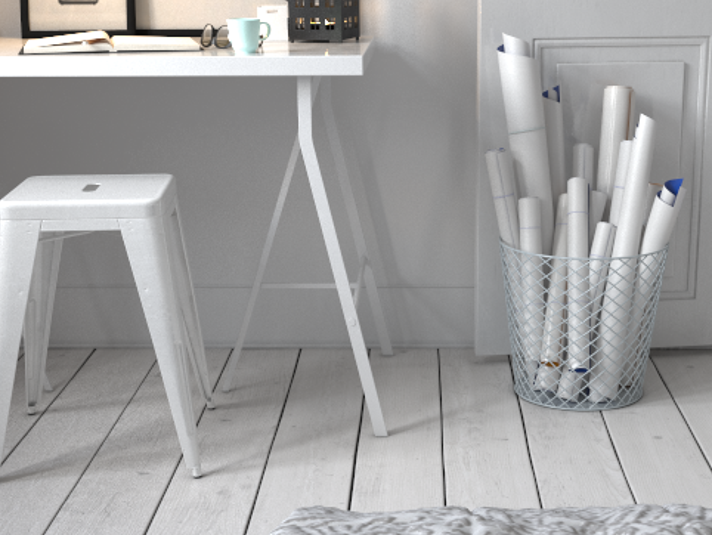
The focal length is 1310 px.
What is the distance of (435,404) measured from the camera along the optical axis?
9.48ft

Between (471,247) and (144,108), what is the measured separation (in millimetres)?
868

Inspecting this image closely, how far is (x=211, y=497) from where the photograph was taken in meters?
2.41

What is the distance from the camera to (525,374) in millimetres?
3083

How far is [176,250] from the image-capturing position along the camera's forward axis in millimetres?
2767

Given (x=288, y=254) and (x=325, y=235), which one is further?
(x=288, y=254)

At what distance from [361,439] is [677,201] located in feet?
2.76

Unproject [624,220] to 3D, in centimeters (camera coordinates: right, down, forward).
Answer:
(58, -10, 283)

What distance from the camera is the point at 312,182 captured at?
258 centimetres

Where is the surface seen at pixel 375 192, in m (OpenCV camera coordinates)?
(0.05, -0.18, 3.23)

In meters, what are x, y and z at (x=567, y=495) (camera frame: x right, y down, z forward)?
(0.39, 0.42, 2.38)

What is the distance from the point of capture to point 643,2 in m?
3.00

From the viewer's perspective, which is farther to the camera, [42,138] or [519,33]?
[42,138]

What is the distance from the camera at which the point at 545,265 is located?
2934mm

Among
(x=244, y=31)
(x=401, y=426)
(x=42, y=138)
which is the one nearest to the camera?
(x=244, y=31)

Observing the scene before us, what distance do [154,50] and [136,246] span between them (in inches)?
16.8

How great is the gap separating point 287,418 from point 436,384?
399 millimetres

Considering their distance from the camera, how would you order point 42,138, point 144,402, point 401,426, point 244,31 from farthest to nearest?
point 42,138, point 144,402, point 401,426, point 244,31

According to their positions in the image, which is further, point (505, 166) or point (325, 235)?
point (505, 166)

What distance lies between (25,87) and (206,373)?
2.91ft

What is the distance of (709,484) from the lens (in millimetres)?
2431

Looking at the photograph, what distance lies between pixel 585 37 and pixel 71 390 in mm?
1426

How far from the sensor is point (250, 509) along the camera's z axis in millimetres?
2350
